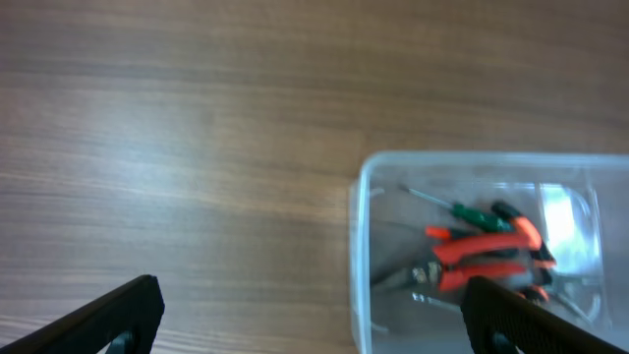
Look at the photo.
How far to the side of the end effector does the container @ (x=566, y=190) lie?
29.0 cm right
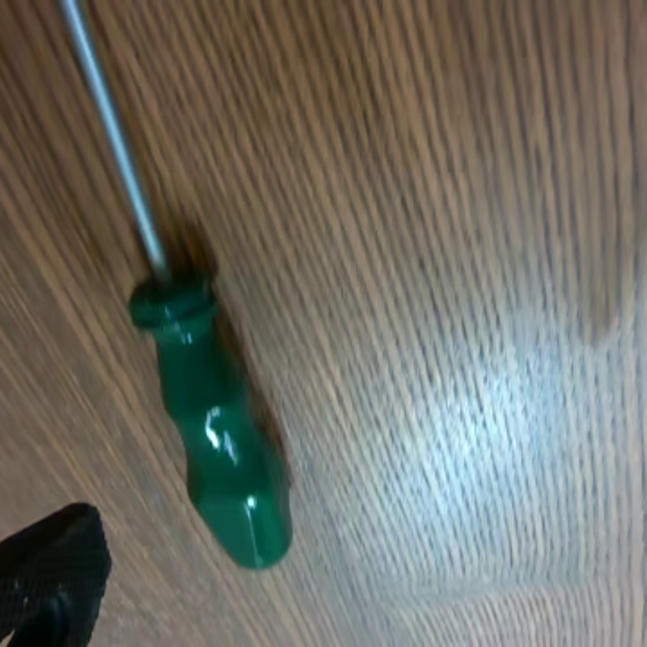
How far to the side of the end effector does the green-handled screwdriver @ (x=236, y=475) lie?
3.0 cm left
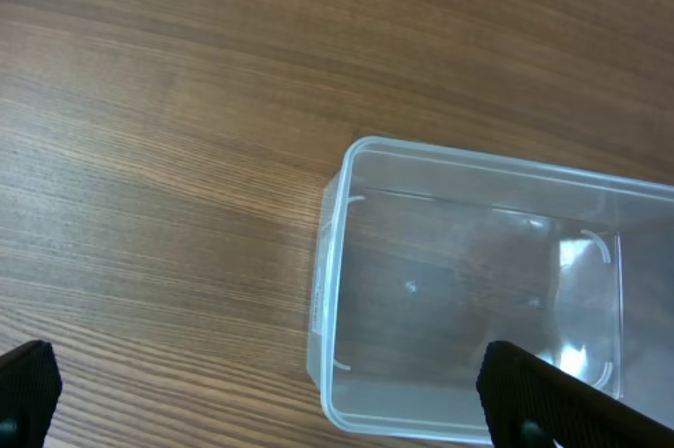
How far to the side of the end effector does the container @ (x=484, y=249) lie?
18.9 cm right
